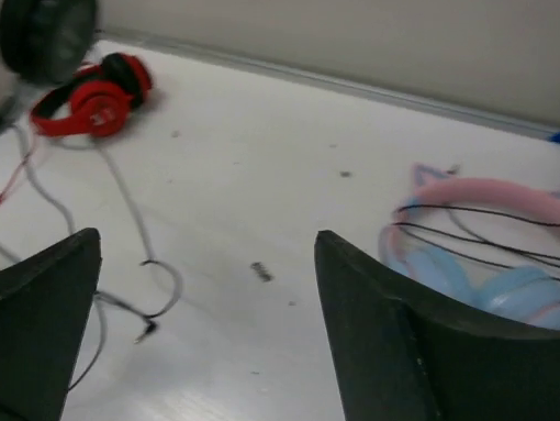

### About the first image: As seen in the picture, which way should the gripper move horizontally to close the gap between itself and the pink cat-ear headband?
Right

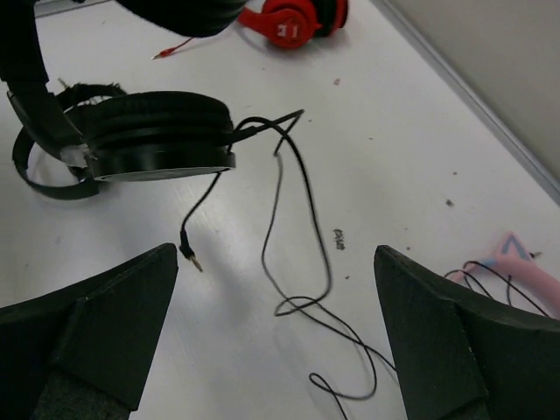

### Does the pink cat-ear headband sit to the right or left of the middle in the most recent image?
Right

